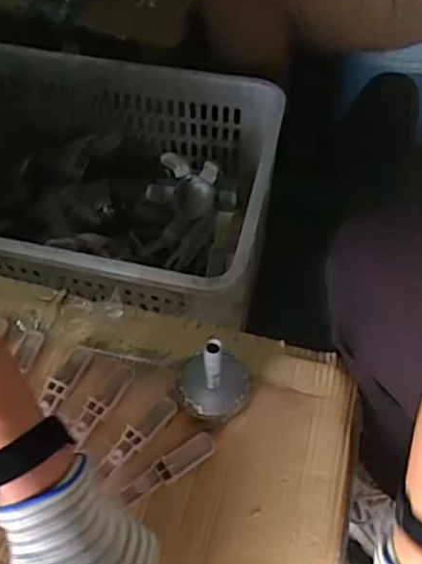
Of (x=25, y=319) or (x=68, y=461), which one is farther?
(x=25, y=319)

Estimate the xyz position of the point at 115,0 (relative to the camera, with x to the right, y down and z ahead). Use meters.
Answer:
(-0.207, -0.610, 1.282)

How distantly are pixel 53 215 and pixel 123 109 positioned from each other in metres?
0.192

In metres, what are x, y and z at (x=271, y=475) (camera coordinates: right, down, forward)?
(0.052, 0.163, 0.487)

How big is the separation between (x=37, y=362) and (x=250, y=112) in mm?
486

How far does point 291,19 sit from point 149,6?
348 mm

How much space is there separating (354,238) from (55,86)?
57.4 centimetres

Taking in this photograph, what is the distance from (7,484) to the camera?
0.363 m

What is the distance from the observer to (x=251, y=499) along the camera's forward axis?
47.6 cm

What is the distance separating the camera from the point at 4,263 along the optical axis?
2.255 ft

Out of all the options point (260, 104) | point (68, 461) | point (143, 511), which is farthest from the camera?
point (260, 104)

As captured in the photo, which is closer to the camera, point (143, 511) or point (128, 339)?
point (143, 511)

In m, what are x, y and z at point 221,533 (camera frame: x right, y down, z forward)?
(0.008, 0.203, 0.461)

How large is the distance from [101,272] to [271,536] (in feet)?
1.062

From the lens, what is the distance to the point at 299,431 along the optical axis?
1.659 ft

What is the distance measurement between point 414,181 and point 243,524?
3.136 feet

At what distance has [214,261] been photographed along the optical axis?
776 millimetres

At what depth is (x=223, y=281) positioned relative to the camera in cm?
60.6

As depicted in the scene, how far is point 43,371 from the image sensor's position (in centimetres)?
55.1

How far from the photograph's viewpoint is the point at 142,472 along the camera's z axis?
49.1cm

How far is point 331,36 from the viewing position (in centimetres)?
103.1

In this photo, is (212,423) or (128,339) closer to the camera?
(212,423)

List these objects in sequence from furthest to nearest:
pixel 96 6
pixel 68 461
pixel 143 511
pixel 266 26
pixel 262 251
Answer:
1. pixel 96 6
2. pixel 266 26
3. pixel 262 251
4. pixel 143 511
5. pixel 68 461
